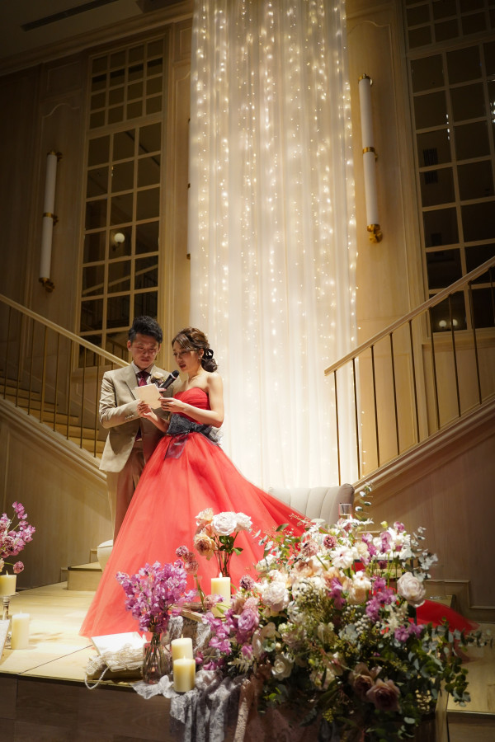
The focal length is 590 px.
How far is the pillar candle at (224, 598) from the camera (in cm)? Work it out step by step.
Edges: (221, 575), (221, 617)
True span ≈ 14.1 cm
Span in pixels = 617 - 575 = 42 px
Depth = focal length * true span / span in pixels = 590 * 14.1 / 42 = 198.1 cm
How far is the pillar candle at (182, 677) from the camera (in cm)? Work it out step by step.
Edges: (184, 657), (184, 693)
True span ≈ 10.3 cm
Span in pixels = 693 - 657 = 36 px
Depth = focal length * true span / span in pixels = 590 * 10.3 / 36 = 168.8 cm
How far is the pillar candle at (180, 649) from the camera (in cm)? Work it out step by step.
Edges: (182, 637), (182, 658)
True span ≈ 6.4 cm
Span in pixels = 658 - 637 = 21 px
Depth = focal length * true span / span in pixels = 590 * 6.4 / 21 = 179.8 cm
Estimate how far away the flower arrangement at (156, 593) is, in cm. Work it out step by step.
Edges: (146, 565), (166, 630)
True span ≈ 20.9 cm
Span in pixels = sqrt((166 - 146)^2 + (630 - 565)^2) = 68 px
Depth = focal length * true span / span in pixels = 590 * 20.9 / 68 = 181.3 cm
